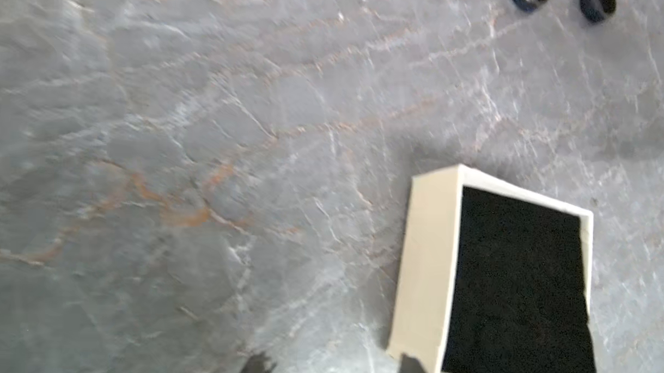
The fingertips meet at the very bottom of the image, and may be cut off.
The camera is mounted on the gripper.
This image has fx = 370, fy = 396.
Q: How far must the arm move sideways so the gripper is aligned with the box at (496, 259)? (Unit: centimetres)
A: 6.5cm right
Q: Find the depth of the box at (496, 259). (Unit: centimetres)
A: 14.6cm
